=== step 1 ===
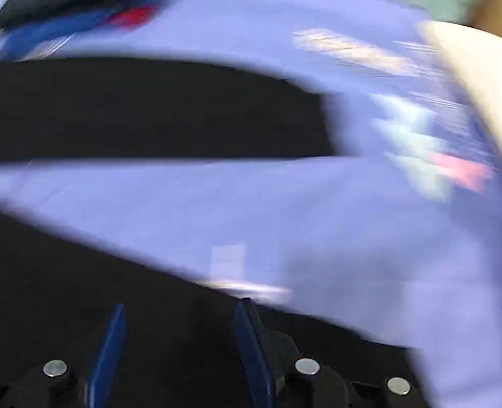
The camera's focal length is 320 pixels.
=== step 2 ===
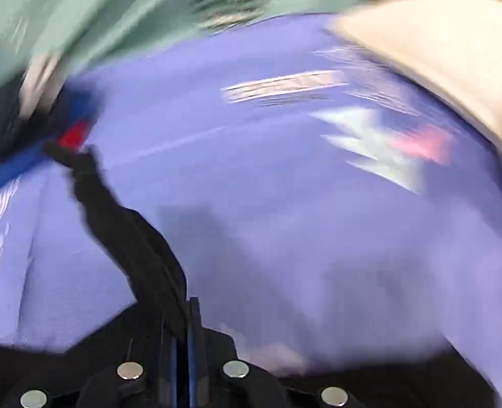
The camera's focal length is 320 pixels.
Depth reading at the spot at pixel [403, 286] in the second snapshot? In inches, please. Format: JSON {"estimate_in": 8.7}
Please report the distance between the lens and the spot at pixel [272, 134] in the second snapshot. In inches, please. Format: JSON {"estimate_in": 14.4}
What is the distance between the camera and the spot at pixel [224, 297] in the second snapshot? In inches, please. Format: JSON {"estimate_in": 9.0}
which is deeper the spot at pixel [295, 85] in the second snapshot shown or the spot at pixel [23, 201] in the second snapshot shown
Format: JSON {"estimate": "spot at pixel [295, 85] in the second snapshot shown"}
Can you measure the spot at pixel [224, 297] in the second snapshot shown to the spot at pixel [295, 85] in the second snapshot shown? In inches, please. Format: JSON {"estimate_in": 12.9}
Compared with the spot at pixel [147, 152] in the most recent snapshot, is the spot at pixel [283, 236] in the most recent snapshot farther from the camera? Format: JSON {"estimate": false}
